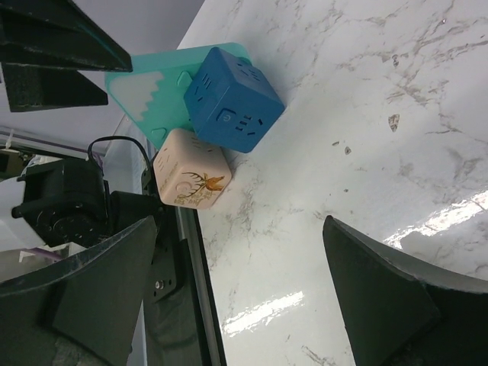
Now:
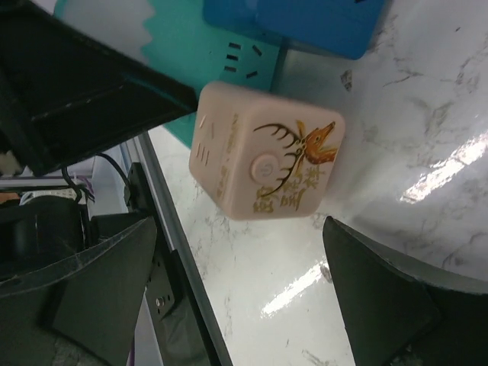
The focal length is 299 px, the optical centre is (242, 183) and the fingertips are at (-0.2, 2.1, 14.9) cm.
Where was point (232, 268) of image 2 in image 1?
[245, 264]
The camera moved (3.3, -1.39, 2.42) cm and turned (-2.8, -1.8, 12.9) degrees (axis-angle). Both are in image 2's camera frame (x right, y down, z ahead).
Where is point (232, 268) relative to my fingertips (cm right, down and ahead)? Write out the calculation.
Same point in image 1: (245, 264)
Lens distortion: small
Corrected for the turn = (245, 264) rotated by (2.8, 1.8, -12.9) degrees = (270, 245)
Shift in x = 270 - 232 = 38 px
Pixels from centre = 270 - 242 = 28 px
Depth = (focal length * move right - pixels from centre * move ahead) / shift = (299 * 3.3 - 28 * 2.42) / 38 = (986.7 - 67.76) / 38 = 918.94 / 38 = 24.2 cm
Right of the camera = (x - centre x) * depth / focal length = (232 - 242) * 24.2 / 299 = -0.8 cm
Down from the camera = (y - centre y) * depth / focal length = (268 - 183) * 24.2 / 299 = 6.9 cm
Offset = (right, down, depth) - fingertips = (-0.8, 6.9, 24.2) - (-0.2, 2.1, 14.9) = (-0.6, 4.8, 9.3) cm
Would the fingertips close on that exact spot? no
